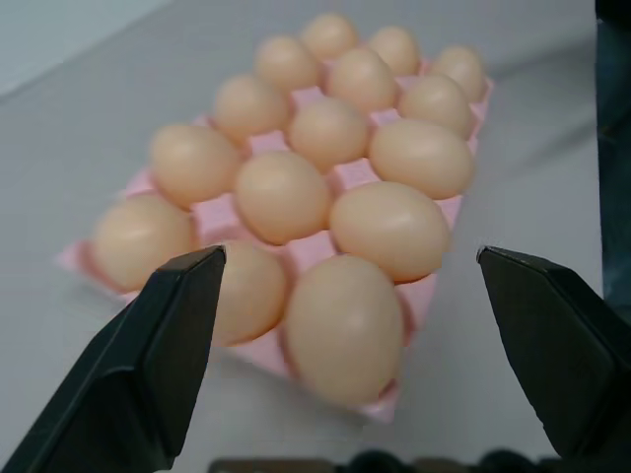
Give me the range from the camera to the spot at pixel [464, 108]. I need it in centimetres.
19.6 cm.
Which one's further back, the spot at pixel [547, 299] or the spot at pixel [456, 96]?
The spot at pixel [456, 96].
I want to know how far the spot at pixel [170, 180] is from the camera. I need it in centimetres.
16.0 cm.
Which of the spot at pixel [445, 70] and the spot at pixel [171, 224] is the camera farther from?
The spot at pixel [445, 70].
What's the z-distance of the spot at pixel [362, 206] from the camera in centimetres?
14.6 cm.
